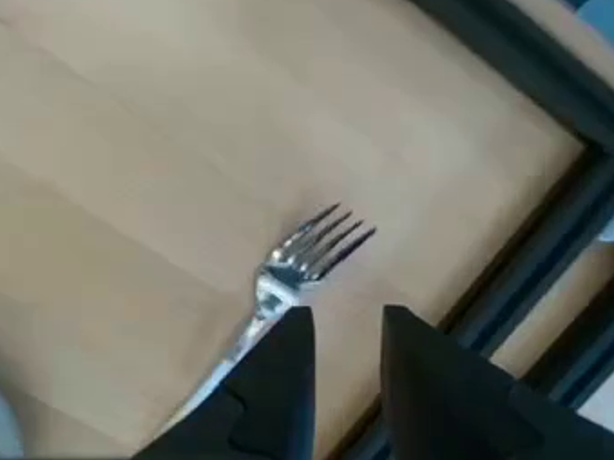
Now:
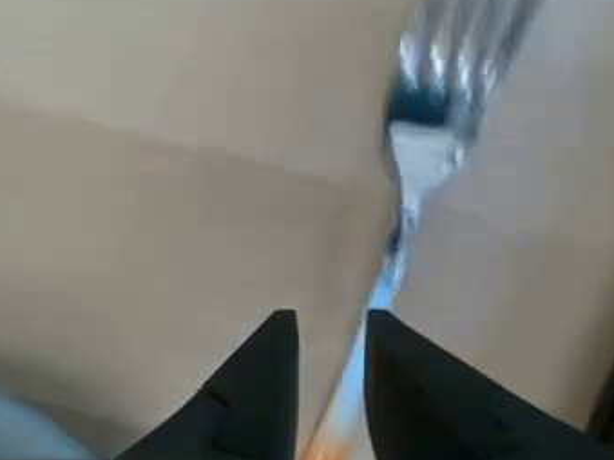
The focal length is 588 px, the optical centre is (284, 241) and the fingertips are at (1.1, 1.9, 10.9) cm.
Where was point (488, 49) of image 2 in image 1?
[318, 262]
